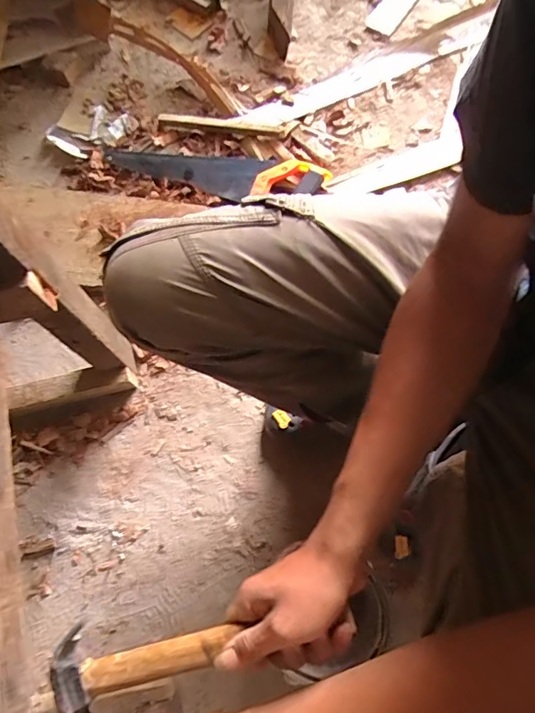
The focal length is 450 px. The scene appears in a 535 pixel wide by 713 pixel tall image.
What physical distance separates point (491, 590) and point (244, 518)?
1.363 ft

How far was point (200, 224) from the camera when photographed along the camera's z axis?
41.5 cm

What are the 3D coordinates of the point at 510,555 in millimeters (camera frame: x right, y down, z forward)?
(193, 158, 359)

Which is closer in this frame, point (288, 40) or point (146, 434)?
point (146, 434)

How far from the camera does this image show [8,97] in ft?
3.06

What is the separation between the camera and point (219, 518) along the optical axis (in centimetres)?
70.8

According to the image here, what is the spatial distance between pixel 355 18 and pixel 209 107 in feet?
1.34

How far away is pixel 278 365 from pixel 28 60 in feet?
2.95

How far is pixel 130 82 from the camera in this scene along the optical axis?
0.99 meters

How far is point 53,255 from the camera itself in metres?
0.81

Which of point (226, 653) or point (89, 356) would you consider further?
point (89, 356)

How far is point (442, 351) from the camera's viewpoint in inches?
13.53

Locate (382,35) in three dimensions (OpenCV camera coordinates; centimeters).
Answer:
(24.9, -69.8, 101.2)

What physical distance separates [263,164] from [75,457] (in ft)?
2.10

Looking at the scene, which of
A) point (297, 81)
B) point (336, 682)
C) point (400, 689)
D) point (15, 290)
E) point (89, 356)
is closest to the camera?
point (400, 689)

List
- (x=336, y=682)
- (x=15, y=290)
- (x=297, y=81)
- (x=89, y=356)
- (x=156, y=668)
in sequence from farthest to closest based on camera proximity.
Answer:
(x=297, y=81) → (x=89, y=356) → (x=15, y=290) → (x=156, y=668) → (x=336, y=682)

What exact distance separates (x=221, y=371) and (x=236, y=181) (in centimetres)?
51.8

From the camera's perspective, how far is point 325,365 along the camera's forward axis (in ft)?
1.70

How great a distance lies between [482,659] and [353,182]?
804 mm

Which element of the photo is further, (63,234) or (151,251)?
(63,234)

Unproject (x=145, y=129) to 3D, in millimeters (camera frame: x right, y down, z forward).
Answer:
(-251, -466, 948)

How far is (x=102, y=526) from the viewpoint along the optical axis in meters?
0.70

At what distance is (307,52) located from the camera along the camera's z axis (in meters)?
1.01
